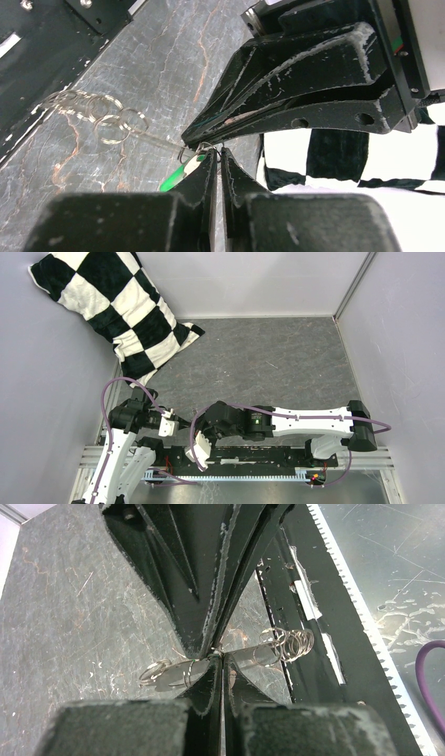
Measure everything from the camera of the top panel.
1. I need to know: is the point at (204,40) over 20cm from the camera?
yep
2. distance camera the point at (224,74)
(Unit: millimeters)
164mm
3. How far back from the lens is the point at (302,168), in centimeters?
57.9cm
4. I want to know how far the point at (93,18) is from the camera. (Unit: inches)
10.3in
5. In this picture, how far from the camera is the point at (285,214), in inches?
1.2in
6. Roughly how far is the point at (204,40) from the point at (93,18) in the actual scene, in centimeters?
18.6cm
